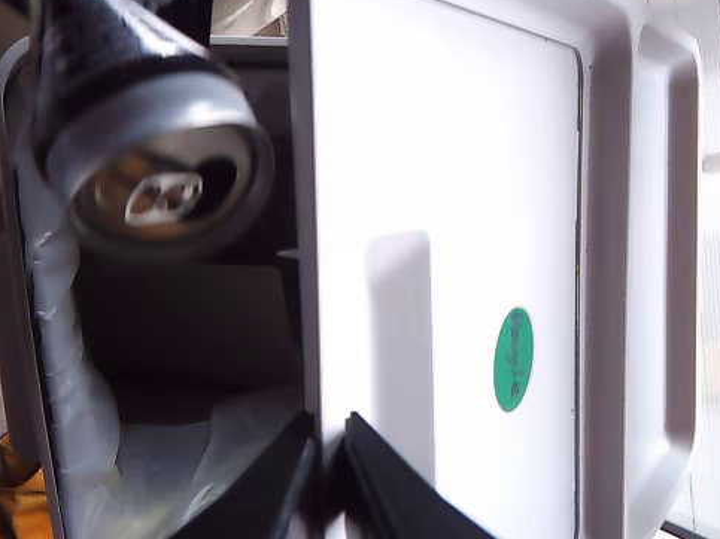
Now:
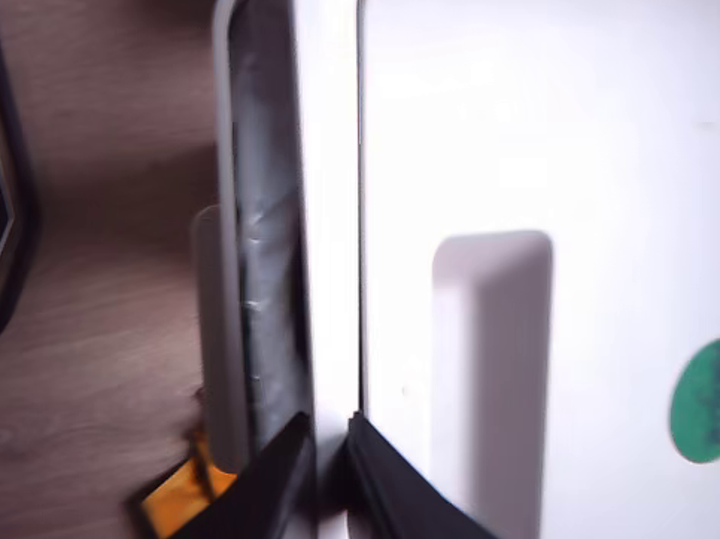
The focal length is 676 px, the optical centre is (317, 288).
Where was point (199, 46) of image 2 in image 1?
out of view
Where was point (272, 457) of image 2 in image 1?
on the gripper
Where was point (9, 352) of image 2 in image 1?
out of view
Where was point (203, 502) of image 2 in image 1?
out of view
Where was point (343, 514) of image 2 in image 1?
moved
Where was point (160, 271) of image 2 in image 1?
out of view
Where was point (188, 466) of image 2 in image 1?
out of view
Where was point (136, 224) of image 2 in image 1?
out of view
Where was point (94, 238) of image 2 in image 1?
out of view
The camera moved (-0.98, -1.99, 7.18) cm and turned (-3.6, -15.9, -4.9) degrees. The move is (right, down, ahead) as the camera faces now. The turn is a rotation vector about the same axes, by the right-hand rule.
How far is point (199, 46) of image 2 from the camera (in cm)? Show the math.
Same point in image 1: out of view, so can't triangulate
Estimated depth ≈ 84.6 cm
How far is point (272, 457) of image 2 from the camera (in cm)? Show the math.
Same point in image 1: it moves with the camera, so can't triangulate
Estimated depth ≈ 10.7 cm
